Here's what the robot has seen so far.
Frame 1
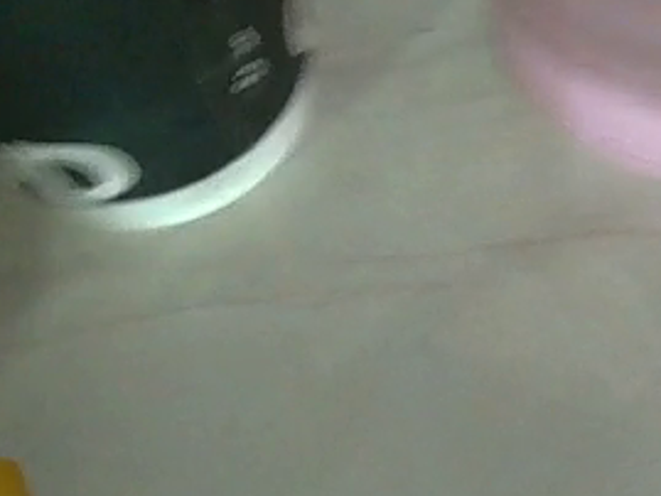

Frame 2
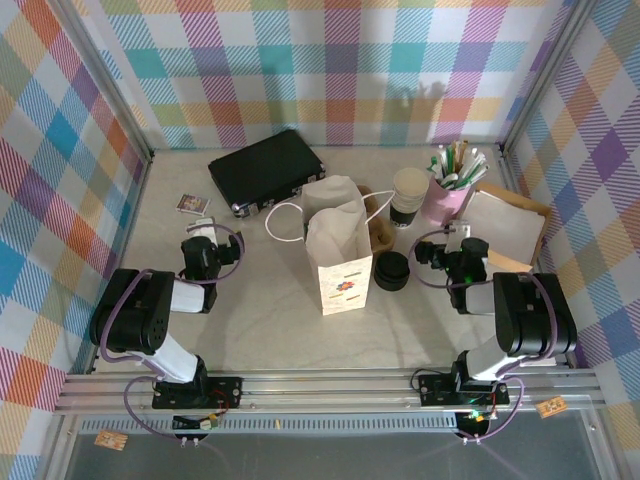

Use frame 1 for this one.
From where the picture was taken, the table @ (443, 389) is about 159 millimetres away.
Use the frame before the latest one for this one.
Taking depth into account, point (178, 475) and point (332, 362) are 30 millimetres apart.
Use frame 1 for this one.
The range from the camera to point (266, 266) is 181 millimetres.
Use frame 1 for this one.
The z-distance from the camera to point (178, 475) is 164 millimetres.
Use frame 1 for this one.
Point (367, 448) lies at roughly 157 millimetres from the camera.
